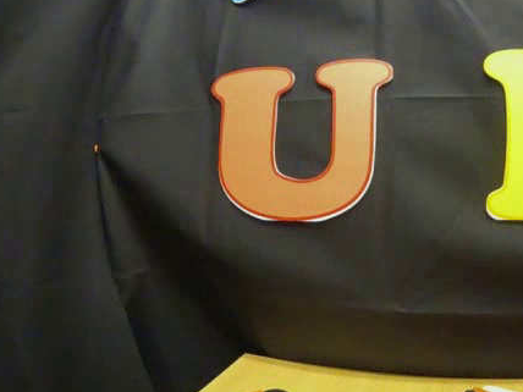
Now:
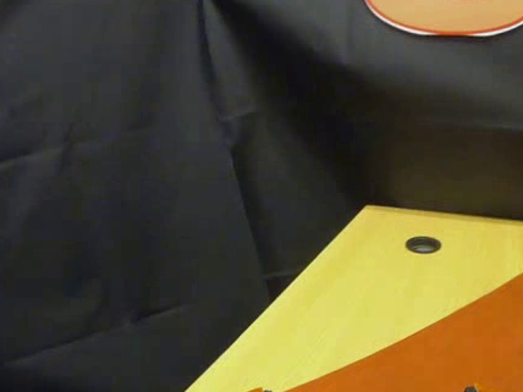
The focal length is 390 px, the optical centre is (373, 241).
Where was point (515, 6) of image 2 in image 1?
[346, 187]
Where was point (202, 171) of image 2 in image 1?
[103, 318]
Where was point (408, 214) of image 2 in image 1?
[276, 362]
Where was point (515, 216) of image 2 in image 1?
[362, 371]
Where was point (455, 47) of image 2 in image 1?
[294, 232]
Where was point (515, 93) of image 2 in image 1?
[345, 271]
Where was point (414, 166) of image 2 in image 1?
[271, 327]
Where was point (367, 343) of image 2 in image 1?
out of view
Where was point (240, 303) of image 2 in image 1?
out of view
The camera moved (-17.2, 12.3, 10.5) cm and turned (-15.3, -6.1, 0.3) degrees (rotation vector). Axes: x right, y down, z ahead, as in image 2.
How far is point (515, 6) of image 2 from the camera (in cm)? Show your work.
Match in image 1: (346, 187)
Lens distortion: too large to triangulate
Depth ≈ 41.5 cm
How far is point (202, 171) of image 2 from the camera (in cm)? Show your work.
Match in image 1: (103, 318)
Lens distortion: too large to triangulate
Depth ≈ 56.8 cm
